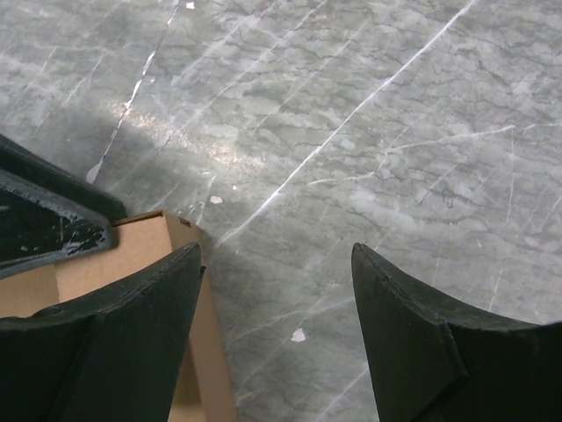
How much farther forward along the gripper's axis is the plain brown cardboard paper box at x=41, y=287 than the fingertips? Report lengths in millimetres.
22
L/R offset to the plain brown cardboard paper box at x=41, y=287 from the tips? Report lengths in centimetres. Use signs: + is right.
-15.7
